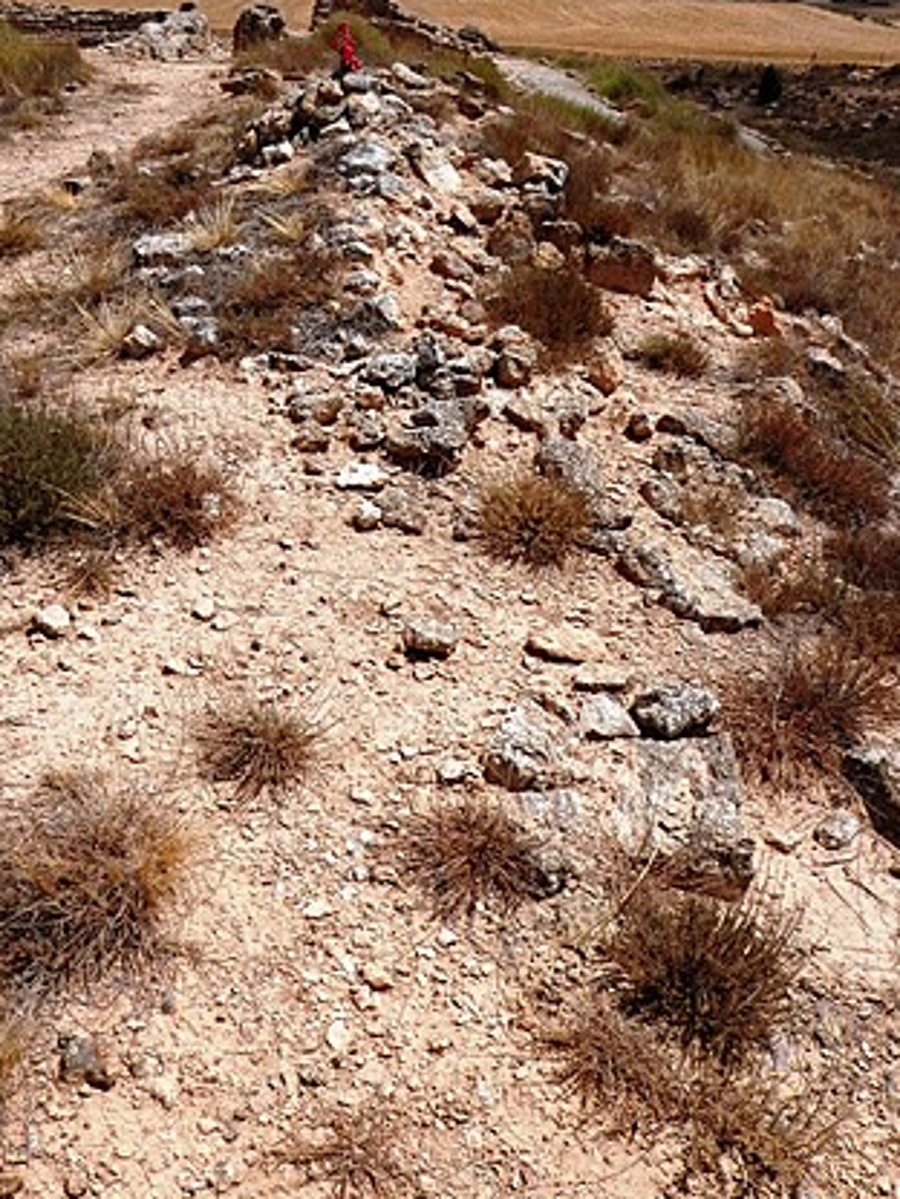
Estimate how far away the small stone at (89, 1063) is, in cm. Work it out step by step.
Endpoints: (57, 1072), (114, 1072)
Actual size: about 13.8 cm
Size in the image = 114 - 57 = 57 px
Focal length: about 1090 px
Depth = focal length * actual size / size in the image = 1090 * 13.8 / 57 = 263.9 cm
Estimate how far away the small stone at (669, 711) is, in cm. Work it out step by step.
Endpoints: (632, 719), (718, 701)
Actual size: about 31.2 cm
Size in the image = sqrt((718 - 632)^2 + (719 - 701)^2) = 88 px
Depth = focal length * actual size / size in the image = 1090 * 31.2 / 88 = 386.5 cm
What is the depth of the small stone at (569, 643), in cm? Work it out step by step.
Endpoints: (525, 641), (605, 649)
Actual size: about 31.3 cm
Size in the image = sqrt((605 - 525)^2 + (649 - 641)^2) = 80 px
Depth = focal length * actual size / size in the image = 1090 * 31.3 / 80 = 426.5 cm
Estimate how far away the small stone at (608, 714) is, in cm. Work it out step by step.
Endpoints: (578, 726), (636, 726)
Actual size: about 20.6 cm
Size in the image = 636 - 578 = 58 px
Depth = focal length * actual size / size in the image = 1090 * 20.6 / 58 = 387.1 cm
